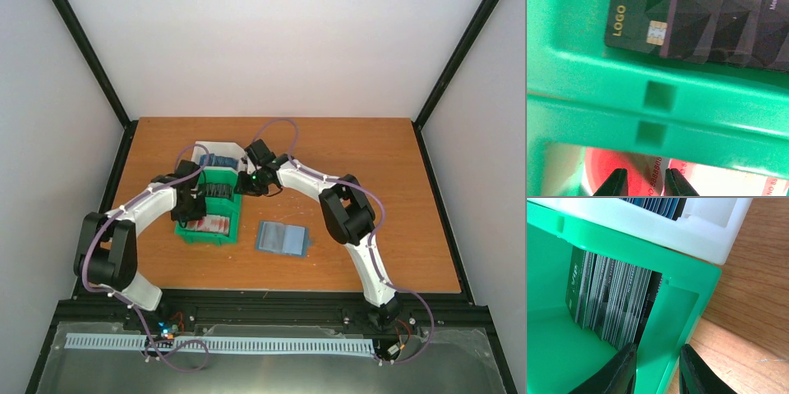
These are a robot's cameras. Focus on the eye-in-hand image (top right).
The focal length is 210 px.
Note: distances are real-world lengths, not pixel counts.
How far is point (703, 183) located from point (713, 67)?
67 millimetres

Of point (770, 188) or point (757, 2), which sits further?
point (770, 188)

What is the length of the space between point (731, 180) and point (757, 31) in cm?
8.3

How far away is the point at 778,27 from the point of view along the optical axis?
0.360ft

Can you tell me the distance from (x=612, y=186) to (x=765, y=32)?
4.00 inches

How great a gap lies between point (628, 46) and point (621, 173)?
0.205 ft

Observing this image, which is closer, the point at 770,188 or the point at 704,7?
the point at 704,7

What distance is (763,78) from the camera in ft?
0.394

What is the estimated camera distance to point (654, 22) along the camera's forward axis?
107 millimetres

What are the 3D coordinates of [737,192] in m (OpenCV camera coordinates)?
(0.047, 0.056, 0.125)

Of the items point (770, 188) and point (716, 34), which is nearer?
point (716, 34)

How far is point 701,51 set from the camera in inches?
4.26

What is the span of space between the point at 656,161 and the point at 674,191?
36 millimetres

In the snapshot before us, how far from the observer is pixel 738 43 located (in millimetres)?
109

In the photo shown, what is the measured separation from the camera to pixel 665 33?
10.7cm

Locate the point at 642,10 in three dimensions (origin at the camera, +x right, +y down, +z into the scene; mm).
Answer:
(-8, -44, 107)

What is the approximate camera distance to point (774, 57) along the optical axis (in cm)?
11.2

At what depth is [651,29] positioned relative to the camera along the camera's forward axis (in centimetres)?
10.7

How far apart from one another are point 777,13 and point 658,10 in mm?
59

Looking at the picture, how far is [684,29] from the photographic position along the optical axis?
10.6 cm

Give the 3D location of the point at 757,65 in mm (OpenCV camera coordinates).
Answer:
(51, -17, 112)
